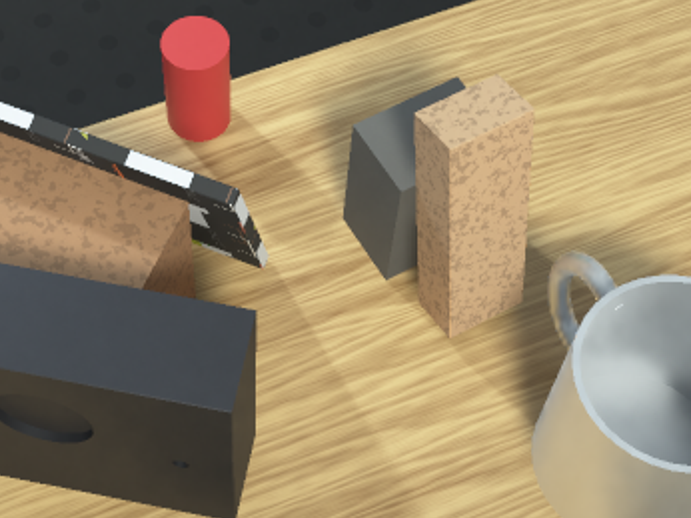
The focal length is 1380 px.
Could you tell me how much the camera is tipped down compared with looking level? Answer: Approx. 58°
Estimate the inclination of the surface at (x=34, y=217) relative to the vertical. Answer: Approx. 90°
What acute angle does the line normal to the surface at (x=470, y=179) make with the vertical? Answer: Approx. 77°
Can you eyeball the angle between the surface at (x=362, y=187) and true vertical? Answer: Approx. 0°
